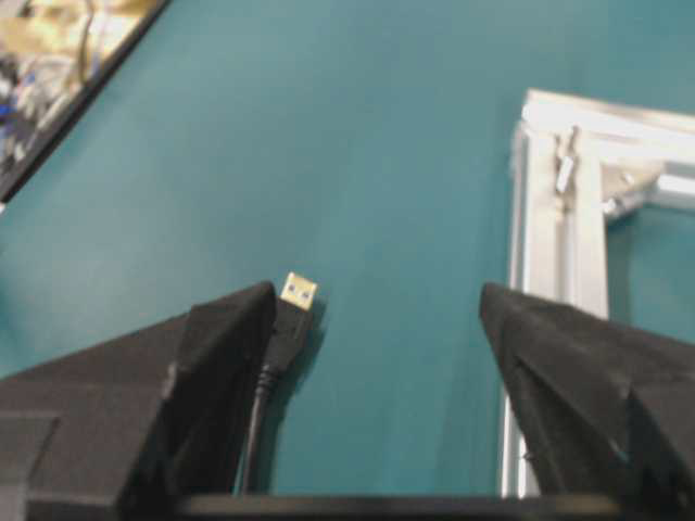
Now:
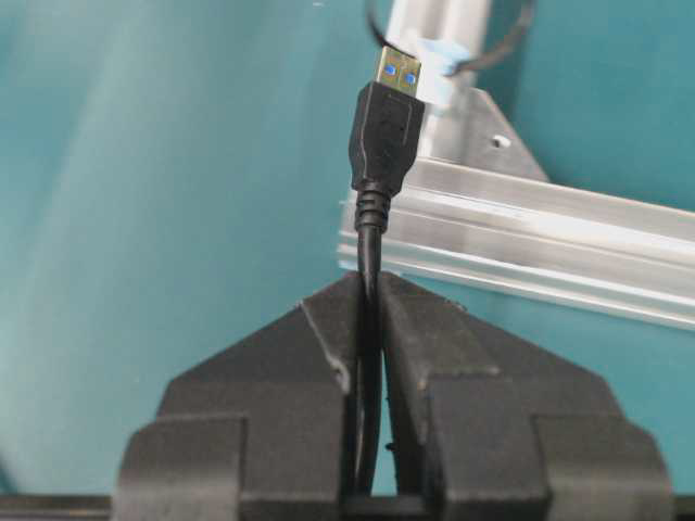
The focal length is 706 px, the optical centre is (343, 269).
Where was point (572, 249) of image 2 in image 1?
out of view
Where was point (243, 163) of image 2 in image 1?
out of view
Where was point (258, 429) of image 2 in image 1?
on the gripper
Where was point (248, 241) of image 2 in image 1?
out of view
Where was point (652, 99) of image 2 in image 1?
out of view
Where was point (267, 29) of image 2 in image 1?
out of view
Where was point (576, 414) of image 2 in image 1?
on the gripper
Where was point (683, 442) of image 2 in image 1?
out of view
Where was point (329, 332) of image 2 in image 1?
on the gripper
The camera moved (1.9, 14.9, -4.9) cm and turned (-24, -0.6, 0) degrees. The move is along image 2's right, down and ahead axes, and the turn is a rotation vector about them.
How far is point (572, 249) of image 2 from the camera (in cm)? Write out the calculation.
In image 1: out of view, so can't triangulate
Depth by eye ≈ 21.2 cm
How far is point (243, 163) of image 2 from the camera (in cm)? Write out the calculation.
In image 1: out of view, so can't triangulate
Depth by eye ≈ 24.8 cm
